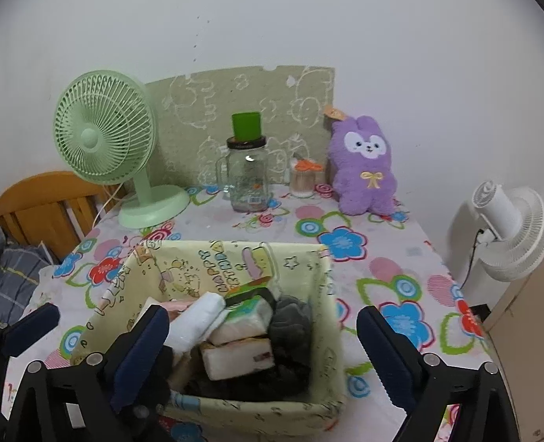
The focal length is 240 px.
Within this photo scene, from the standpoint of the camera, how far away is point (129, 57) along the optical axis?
403 millimetres

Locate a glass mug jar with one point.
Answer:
(247, 176)

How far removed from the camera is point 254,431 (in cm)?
14.2

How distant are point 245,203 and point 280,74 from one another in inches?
11.49

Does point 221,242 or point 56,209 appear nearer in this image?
point 221,242

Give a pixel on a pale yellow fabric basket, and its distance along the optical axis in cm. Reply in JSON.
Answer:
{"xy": [249, 408], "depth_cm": 10.1}

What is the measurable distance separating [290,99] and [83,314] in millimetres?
555

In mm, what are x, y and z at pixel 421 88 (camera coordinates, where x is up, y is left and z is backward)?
(327, -359, -436)

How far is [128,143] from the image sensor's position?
321mm

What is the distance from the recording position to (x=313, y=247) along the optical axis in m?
0.221

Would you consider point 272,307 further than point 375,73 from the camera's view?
No

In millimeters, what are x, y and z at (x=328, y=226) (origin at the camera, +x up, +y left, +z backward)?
(-8, -101, -422)

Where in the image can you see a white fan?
(508, 231)

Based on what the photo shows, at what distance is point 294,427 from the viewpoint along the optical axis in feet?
0.376

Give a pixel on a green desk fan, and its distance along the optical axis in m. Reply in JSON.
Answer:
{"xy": [103, 145], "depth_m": 0.306}

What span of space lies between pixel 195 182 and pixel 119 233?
0.237 metres

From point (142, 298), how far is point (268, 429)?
171mm

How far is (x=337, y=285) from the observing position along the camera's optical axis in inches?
11.92

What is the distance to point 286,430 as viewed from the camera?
4.92 inches

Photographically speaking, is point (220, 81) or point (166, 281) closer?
point (166, 281)

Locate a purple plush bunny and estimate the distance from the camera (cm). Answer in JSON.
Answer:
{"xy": [362, 168], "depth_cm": 42.9}

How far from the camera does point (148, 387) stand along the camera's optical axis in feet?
0.245
